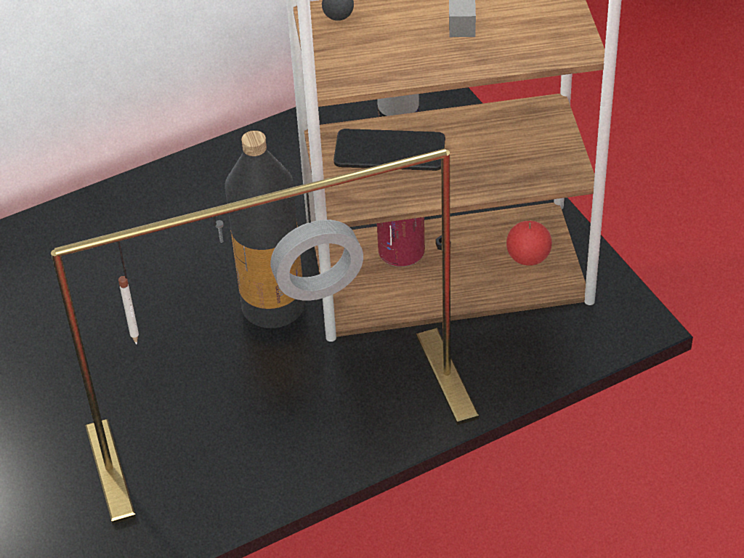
Please report the distance between the lens and the surface at (510, 1). I need it in feet.
Answer: 7.0
Taking 4 feet as the threshold, is the cube @ (462, 18) beyond it from the camera? (Y/N)
Answer: Y
Is it the case that the surface at (567, 533) is closer to the camera than the surface at (392, 285)? (Y/N)
Answer: N
